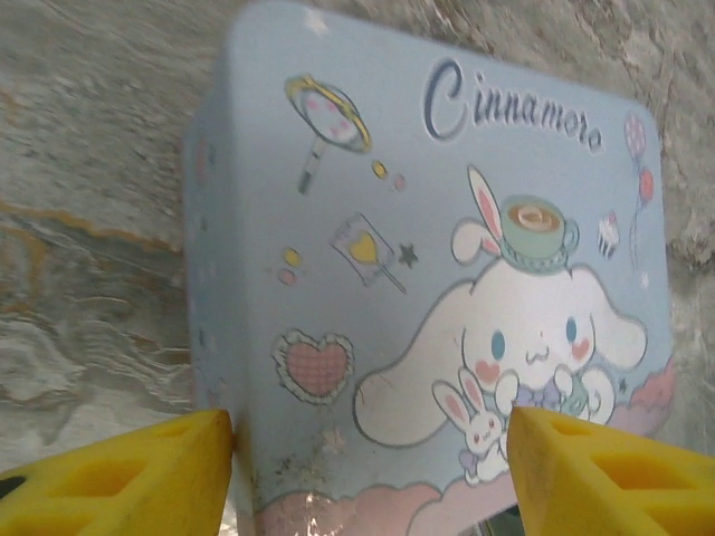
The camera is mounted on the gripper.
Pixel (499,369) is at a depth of 123 mm.
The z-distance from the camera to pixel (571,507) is 67 mm.
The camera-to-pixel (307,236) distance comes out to 95 mm.
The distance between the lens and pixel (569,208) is 142 mm.
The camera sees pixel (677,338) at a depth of 334 mm.
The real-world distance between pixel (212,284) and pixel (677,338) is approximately 362 mm.
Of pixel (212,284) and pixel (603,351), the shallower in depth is pixel (212,284).
